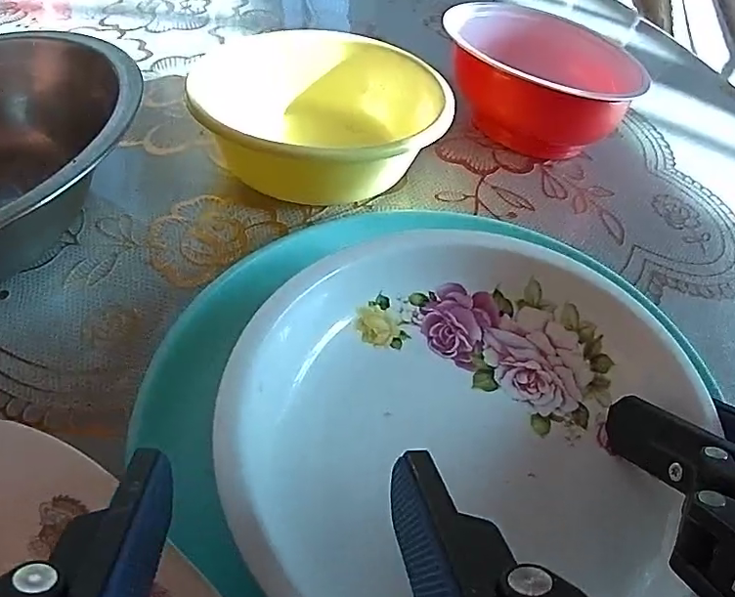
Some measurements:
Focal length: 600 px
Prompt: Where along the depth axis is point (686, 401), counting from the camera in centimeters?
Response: 17.2

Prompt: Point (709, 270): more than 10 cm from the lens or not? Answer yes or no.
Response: Yes

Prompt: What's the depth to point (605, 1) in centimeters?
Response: 56.3

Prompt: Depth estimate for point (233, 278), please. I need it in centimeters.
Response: 19.9

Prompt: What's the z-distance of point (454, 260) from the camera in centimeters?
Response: 20.6

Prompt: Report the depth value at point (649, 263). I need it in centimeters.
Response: 26.3

